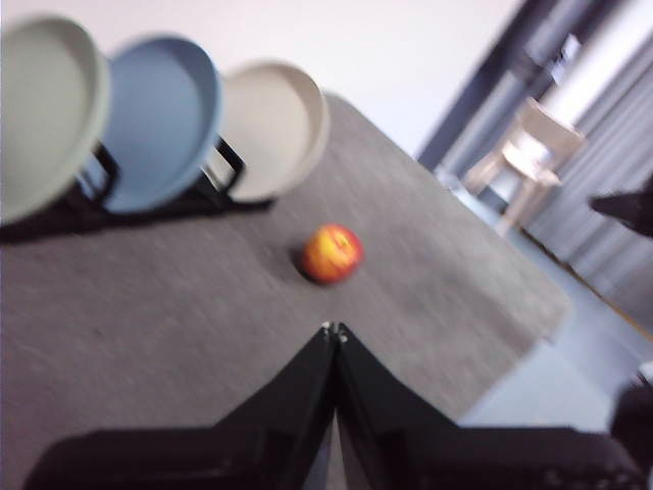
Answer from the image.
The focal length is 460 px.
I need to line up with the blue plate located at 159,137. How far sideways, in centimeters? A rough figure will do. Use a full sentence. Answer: The left/right displacement of the blue plate located at 159,137 relative to the tool tip is 18 centimeters to the left.
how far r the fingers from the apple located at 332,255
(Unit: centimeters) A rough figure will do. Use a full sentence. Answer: Measured at the fingertips, my distance to the apple located at 332,255 is 42 centimeters.
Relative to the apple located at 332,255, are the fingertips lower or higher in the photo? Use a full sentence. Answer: In the photo, the fingertips appear lower than the apple located at 332,255.
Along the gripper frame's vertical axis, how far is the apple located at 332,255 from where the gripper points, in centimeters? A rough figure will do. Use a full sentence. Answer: In the gripper's frame, the vertical correction needed to align with the apple located at 332,255 is 13 centimeters down.
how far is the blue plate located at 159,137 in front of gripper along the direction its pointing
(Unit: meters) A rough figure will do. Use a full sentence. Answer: Looking down the gripper's axis, the fingertips are behind the blue plate located at 159,137 by 0.38 meters.
